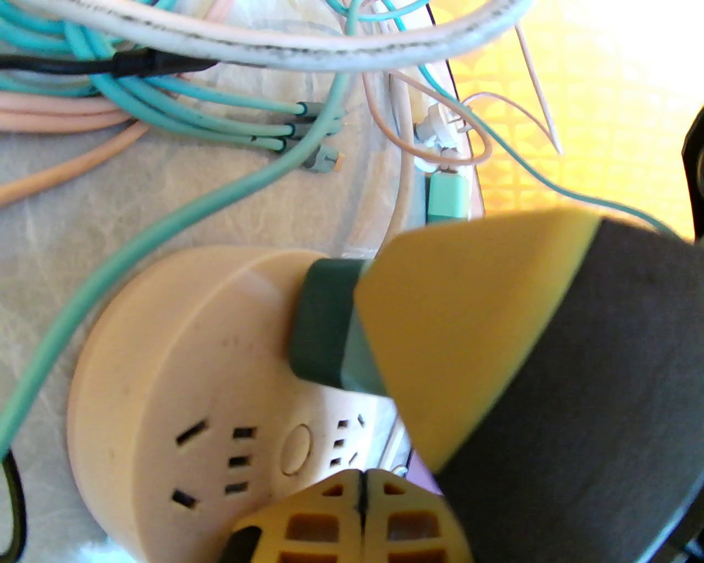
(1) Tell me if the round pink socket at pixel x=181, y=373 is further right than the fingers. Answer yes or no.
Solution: No.
